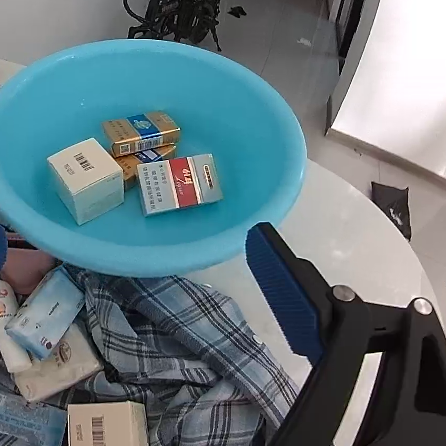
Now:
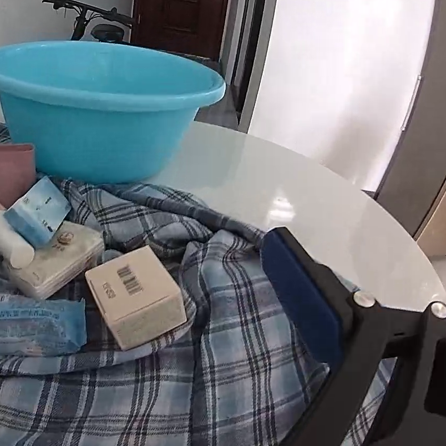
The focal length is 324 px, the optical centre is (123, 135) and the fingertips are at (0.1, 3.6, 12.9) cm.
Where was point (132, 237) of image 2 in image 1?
[127, 372]
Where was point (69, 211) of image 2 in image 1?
[81, 308]
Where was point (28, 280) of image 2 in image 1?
[22, 391]
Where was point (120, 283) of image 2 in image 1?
[90, 431]
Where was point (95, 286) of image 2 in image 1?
[70, 424]
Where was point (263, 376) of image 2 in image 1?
out of view
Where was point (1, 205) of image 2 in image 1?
[8, 306]
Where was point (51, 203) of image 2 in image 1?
[58, 310]
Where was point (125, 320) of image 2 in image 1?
out of view
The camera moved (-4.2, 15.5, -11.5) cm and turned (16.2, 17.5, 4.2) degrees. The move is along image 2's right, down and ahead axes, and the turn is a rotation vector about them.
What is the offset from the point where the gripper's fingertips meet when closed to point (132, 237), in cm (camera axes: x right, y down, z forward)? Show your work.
Match in image 1: (127, 372)
Lens distortion: too large to triangulate
Estimated depth ~ 25.6 cm
Right of the camera ~ 0.8 cm
Down from the camera ~ 8.4 cm
Offset = (right, down, depth) - fingertips = (0.8, 8.4, 25.6) - (0.1, 3.6, 12.9) = (0.7, 4.8, 12.7) cm
If I closed now, would that point be between the fingertips? no
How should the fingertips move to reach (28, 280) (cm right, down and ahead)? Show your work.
Match in image 1: (22, 391)
Lens distortion: too large to triangulate
Estimated depth ~ 21.3 cm
Right of the camera ~ -6.9 cm
Down from the camera ~ 10.6 cm
Offset = (right, down, depth) - fingertips = (-6.9, 10.6, 21.3) - (0.1, 3.6, 12.9) = (-7.0, 7.0, 8.4) cm
If I closed now, would that point be between the fingertips? no
